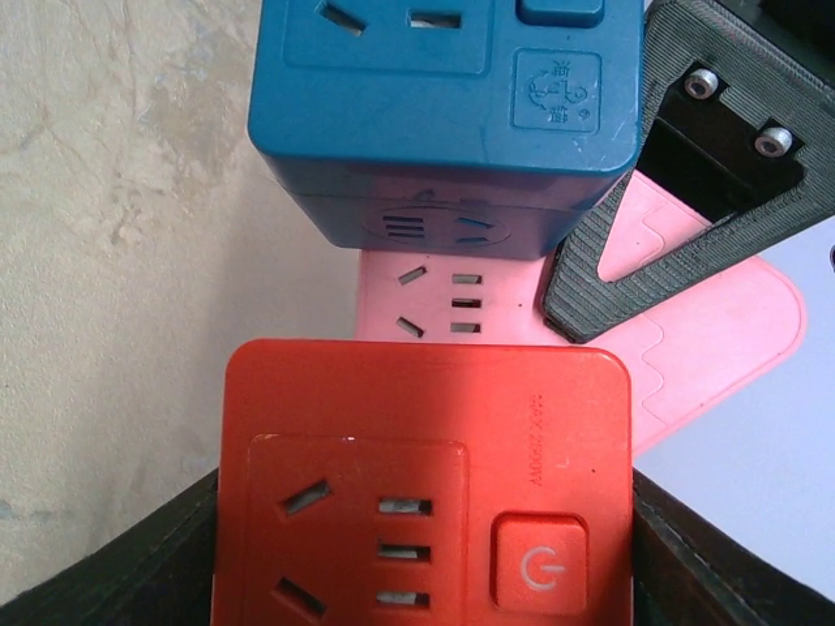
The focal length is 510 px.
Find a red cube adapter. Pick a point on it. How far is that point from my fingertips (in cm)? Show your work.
Where the fingertips would meet: pixel (421, 487), depth ≈ 9.6 cm
Red cube adapter: pixel (439, 485), depth ≈ 7.5 cm
Ahead = object depth - fingertip depth = 7.5 - 9.6 = -2.1 cm
Right of the fingertips ≈ 0.2 cm
Down from the fingertips ≈ -0.7 cm
Straight-line distance = √(ahead² + right² + down²) = √((-2.1)² + 0.2² + (-0.7)²) = 2.2 cm
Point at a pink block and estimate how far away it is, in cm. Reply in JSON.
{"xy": [718, 335], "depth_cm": 12.8}
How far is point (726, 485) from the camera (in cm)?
51.0
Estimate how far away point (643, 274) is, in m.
0.12
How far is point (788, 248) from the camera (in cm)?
54.0
